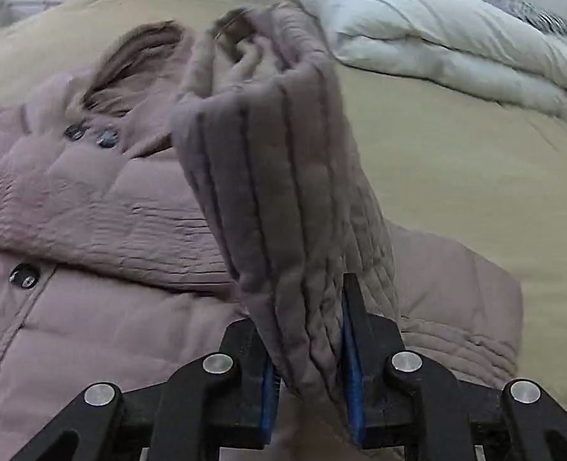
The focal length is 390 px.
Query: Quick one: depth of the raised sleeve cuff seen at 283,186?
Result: 2.8 in.
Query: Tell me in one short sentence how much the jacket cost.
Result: The photo can't show what the jacket cost.
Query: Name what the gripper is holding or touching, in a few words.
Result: A jacket sleeve
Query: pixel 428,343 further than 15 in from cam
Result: no
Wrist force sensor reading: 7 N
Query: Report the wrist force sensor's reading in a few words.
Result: 7 N
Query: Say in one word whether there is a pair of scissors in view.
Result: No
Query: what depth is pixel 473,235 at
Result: 17.9 in.
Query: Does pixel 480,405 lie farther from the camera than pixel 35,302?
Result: no
